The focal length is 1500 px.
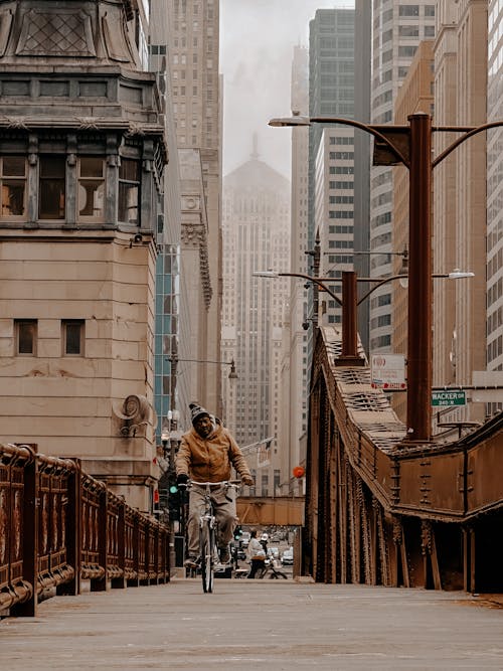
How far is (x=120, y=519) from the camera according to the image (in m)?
20.8

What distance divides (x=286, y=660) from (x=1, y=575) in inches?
124

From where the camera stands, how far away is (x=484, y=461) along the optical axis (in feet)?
43.9

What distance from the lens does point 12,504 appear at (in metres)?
9.99

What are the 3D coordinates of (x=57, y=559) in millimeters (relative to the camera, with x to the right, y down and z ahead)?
(-1726, 1999, 13328)

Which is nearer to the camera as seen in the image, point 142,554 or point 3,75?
point 142,554

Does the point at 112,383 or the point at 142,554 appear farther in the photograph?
the point at 112,383

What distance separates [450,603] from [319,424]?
89.1ft

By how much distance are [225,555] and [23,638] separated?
883cm

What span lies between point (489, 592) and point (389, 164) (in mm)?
8867

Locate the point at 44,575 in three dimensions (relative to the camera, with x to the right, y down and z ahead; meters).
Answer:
(-1.68, 1.96, 12.18)

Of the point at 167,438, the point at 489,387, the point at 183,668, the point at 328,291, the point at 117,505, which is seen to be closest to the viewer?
the point at 183,668

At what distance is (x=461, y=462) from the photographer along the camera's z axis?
1450cm

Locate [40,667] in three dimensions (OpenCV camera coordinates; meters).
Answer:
(-0.95, 1.50, 6.74)

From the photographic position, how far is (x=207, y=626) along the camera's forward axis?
9.53 m

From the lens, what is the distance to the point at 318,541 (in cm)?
3819

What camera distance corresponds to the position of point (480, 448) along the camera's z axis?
13516 mm

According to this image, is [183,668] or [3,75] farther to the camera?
[3,75]

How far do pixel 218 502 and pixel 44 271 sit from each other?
94.2 feet

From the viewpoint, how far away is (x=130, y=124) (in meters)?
45.4

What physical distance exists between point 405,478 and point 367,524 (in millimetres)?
6178

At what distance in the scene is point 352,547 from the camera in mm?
26844

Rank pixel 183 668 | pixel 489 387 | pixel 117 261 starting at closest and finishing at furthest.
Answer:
pixel 183 668 < pixel 489 387 < pixel 117 261
